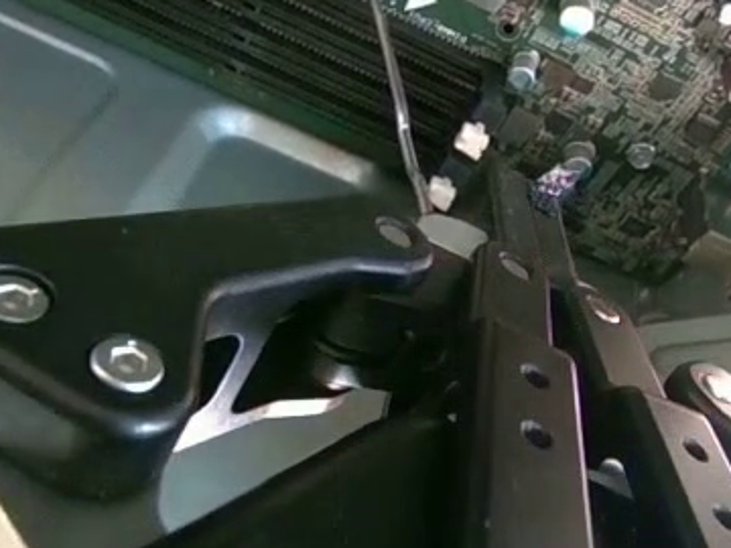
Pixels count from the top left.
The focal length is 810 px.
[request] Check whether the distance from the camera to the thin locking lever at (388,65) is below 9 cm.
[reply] No
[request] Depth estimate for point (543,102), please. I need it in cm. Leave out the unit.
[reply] 21.2
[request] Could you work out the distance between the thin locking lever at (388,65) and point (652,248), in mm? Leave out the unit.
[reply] 99
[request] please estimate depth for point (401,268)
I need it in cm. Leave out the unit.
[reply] 10.7
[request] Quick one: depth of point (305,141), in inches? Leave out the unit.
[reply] 9.4
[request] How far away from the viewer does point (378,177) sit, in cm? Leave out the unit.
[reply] 24.2
